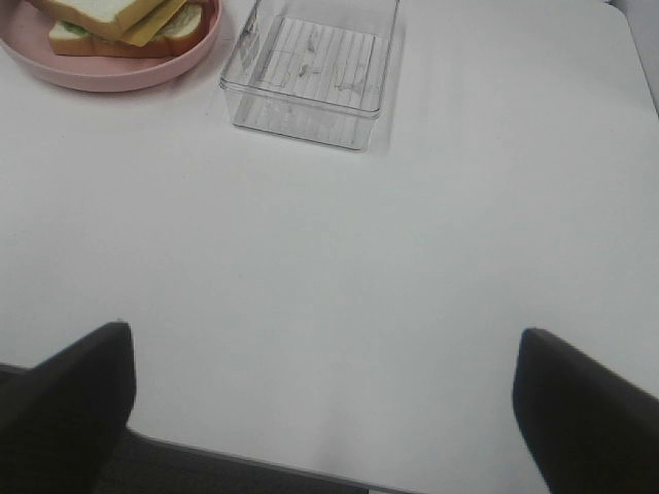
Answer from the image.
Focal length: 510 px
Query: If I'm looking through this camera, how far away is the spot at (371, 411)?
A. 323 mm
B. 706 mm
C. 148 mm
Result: A
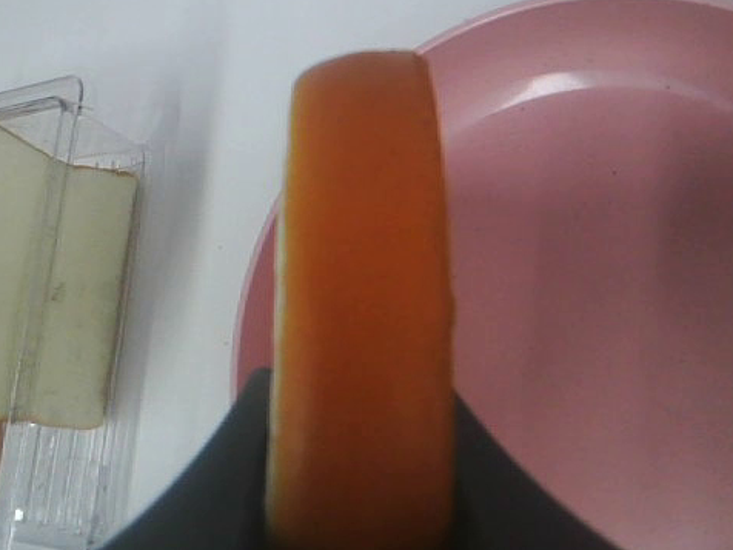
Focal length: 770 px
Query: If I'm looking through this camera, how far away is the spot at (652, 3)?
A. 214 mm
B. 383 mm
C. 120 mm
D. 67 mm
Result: A
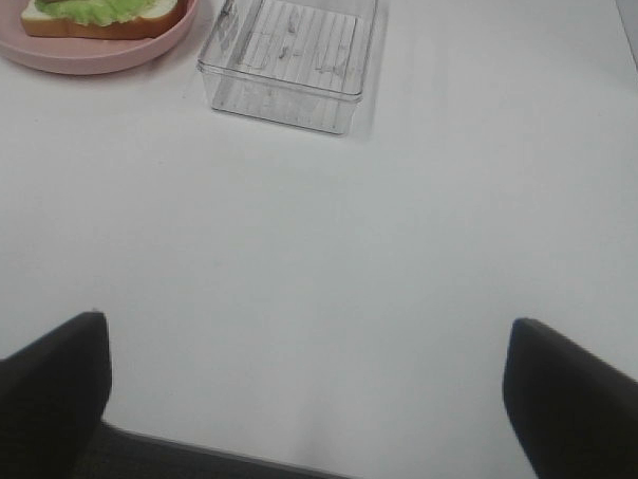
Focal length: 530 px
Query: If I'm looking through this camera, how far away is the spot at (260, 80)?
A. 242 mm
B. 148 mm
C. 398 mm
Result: C
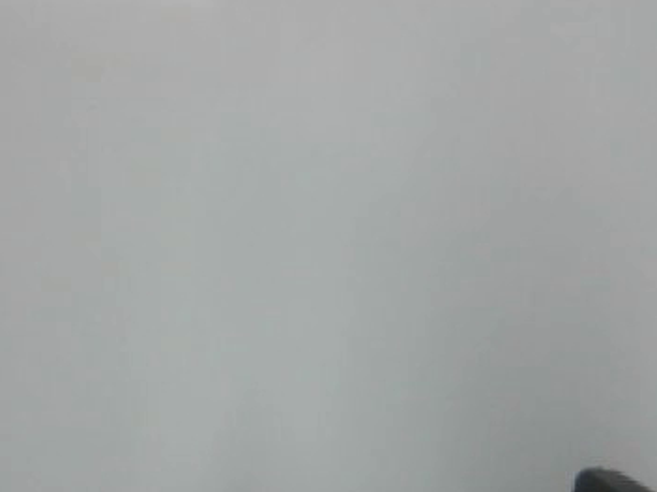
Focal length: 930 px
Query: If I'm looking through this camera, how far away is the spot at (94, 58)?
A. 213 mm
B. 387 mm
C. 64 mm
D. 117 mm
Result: B
